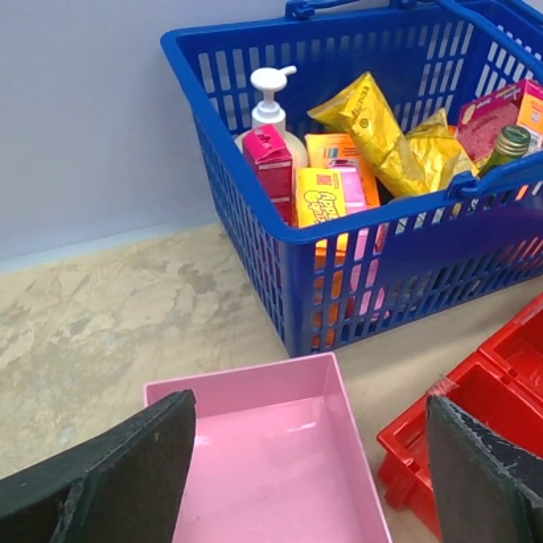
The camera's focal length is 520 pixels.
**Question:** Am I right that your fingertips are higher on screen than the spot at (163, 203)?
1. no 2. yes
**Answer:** 1

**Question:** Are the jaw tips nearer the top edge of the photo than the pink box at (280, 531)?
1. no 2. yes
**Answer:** 2

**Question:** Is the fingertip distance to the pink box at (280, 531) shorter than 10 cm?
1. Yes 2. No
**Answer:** 2

